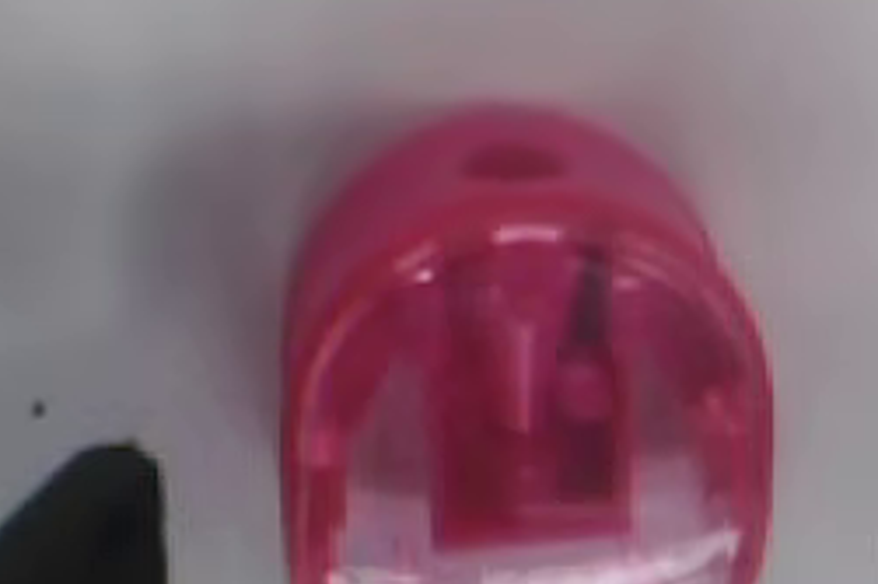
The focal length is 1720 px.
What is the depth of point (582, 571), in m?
0.126
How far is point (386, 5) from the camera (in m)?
0.127
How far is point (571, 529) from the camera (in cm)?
12.5
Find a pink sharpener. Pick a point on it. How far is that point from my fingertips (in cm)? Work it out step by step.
Where the fingertips would meet: pixel (537, 567), depth ~ 12.0 cm
Pink sharpener: pixel (522, 382), depth ~ 12.0 cm
Forward = object depth - fingertip depth = 12.0 - 12.0 = 0.0 cm
Right of the fingertips ~ -0.1 cm
Down from the fingertips ~ -1.3 cm
Distance = sqrt(forward**2 + right**2 + down**2) = sqrt(0.0**2 + (-0.1)**2 + (-1.3)**2) = 1.3 cm
